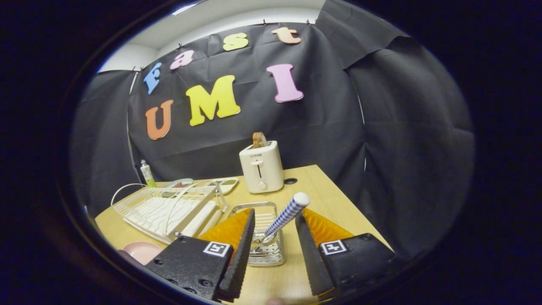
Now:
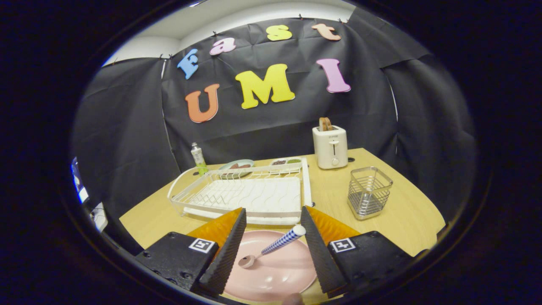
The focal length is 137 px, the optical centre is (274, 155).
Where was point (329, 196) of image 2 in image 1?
hidden
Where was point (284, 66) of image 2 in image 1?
[232, 77]
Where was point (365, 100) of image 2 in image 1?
[323, 107]
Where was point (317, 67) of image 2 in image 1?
[268, 75]
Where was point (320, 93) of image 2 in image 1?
[268, 104]
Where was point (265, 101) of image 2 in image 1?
[211, 116]
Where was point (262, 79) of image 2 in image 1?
[209, 93]
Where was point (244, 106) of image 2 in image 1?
[191, 122]
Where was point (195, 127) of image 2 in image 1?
[152, 143]
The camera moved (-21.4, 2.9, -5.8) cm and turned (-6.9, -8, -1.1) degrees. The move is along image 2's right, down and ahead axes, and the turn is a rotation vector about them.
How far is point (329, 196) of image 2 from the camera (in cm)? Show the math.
In image 1: hidden, so can't triangulate
Estimated depth ≈ 34.5 cm
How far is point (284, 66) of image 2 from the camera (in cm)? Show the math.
In image 1: (232, 77)
Lens distortion: too large to triangulate
Estimated depth ≈ 67.9 cm
